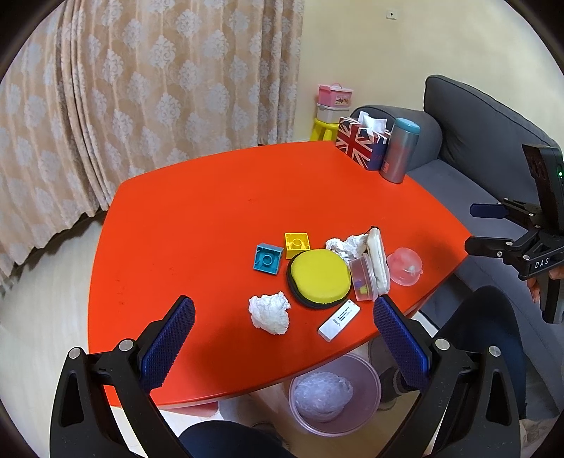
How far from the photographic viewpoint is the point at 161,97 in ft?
2.530

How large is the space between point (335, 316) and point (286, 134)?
1.411 m

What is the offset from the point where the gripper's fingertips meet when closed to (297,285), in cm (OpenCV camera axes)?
(1.4, 1.7, 10.5)

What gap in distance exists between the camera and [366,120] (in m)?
0.501

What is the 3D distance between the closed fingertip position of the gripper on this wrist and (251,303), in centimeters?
11.3

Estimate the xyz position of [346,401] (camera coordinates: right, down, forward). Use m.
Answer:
(0.178, 0.469, 0.478)

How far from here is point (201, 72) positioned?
2.669 feet

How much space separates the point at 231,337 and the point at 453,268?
1.226 ft

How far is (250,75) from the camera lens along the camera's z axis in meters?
0.964

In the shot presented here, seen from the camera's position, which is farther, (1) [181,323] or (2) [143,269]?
(2) [143,269]

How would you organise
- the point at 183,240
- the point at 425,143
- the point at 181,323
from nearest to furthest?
the point at 181,323, the point at 183,240, the point at 425,143

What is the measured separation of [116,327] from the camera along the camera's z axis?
200 millimetres

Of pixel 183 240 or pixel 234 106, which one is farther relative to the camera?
pixel 234 106

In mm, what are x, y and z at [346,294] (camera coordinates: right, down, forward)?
(71, 64, 236)

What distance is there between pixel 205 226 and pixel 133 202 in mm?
207

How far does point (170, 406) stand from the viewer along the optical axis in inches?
6.13

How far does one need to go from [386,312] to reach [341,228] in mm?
267

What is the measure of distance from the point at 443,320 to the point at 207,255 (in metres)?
0.864

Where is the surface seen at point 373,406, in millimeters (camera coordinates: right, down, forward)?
(201, 379, 348)

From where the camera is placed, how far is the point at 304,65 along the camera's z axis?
1136 mm

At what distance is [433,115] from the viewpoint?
72.3 centimetres

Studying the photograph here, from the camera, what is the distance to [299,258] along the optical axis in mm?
258

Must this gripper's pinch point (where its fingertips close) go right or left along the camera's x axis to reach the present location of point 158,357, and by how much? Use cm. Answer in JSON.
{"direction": "left", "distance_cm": 5.0}

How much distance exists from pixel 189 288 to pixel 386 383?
58.9 cm

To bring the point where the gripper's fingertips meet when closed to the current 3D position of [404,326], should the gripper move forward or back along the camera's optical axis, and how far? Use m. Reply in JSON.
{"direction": "back", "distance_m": 0.052}

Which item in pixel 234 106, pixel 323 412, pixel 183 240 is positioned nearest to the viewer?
pixel 183 240

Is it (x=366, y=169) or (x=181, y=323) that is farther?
(x=366, y=169)
